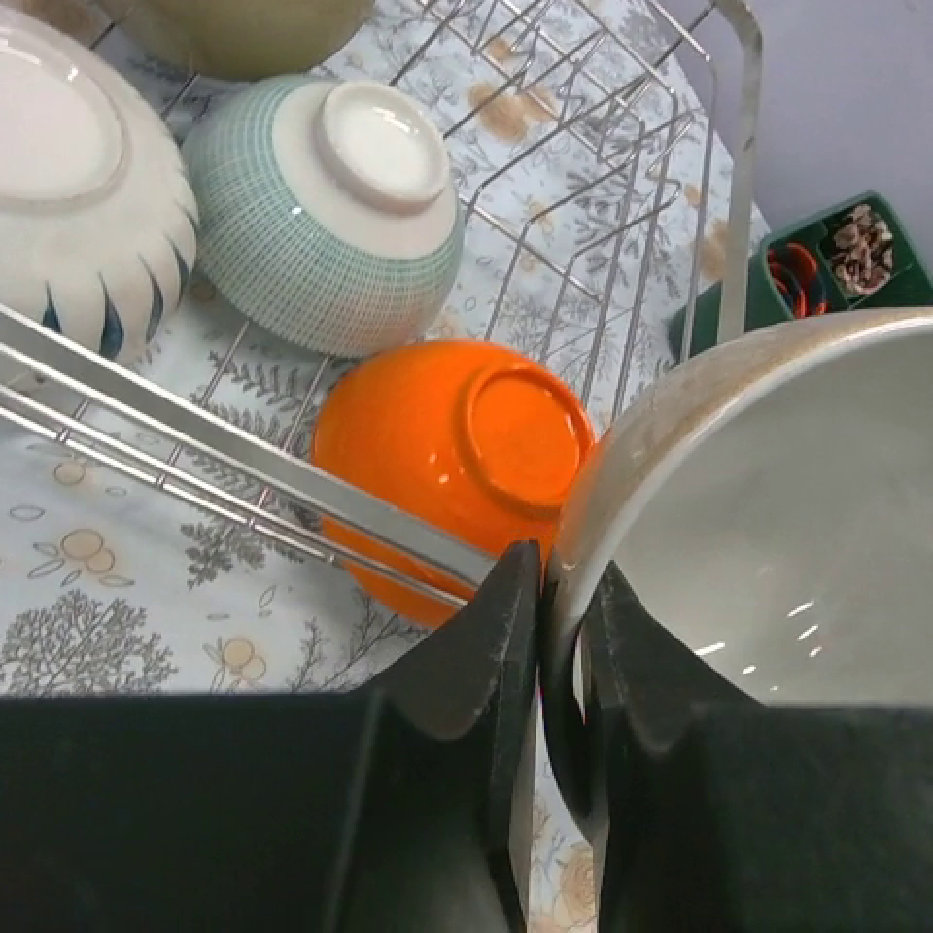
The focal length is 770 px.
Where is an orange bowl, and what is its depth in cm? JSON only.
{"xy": [459, 432], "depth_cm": 24.8}
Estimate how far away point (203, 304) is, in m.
0.291
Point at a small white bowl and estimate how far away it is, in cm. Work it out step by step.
Pixel: (331, 241)
Opposite edges: (308, 77), (349, 356)
Apparent size = √((349 − 308)² + (356 − 77)²) = 282 px
True size ≈ 9.8 cm
Distance from the camera = focal length × true size / apparent size = 770 × 9.8 / 282 = 26.8 cm
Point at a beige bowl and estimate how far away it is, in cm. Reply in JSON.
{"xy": [236, 39], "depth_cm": 26.6}
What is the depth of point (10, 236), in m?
0.185
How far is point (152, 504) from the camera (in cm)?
25.6
